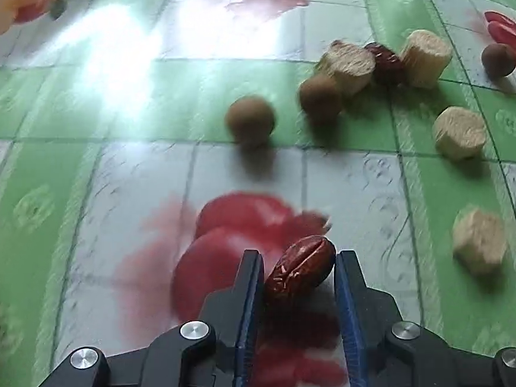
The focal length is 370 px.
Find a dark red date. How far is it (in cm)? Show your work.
Location: (306, 264)
Edge pixels: (274, 303), (326, 238)
Apparent size = √((326 − 274)² + (303 − 238)²) = 83 px
Physical size ≈ 2.8 cm
Depth = focal length × physical size / apparent size = 370 × 2.8 / 83 = 12.5 cm
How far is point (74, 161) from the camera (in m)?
0.151
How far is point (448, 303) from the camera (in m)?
0.134
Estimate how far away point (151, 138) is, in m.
0.162
